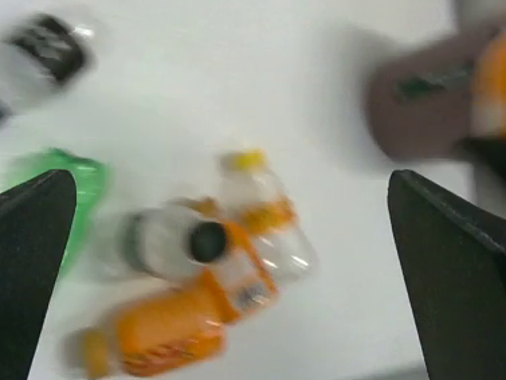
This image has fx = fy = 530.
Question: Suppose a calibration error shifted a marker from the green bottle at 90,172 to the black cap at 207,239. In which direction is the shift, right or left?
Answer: Right

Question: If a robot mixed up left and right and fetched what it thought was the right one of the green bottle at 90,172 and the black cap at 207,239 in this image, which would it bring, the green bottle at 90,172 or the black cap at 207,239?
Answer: The green bottle

